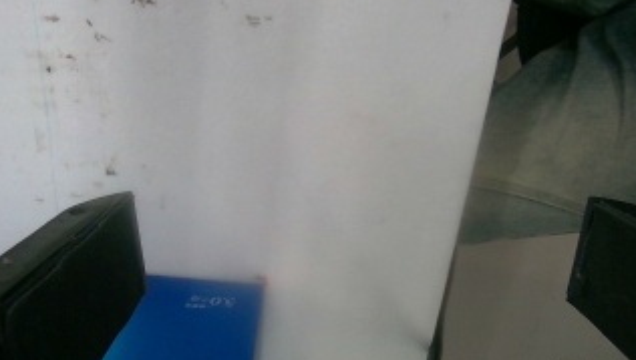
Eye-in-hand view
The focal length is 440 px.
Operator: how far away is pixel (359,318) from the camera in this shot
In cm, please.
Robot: 35.1 cm
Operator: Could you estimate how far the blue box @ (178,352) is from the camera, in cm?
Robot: 25.7 cm
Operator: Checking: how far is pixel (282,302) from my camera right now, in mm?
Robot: 344 mm
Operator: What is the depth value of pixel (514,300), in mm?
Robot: 1116 mm
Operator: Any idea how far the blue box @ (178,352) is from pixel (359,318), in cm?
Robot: 15.0 cm
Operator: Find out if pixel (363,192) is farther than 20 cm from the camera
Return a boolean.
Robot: True
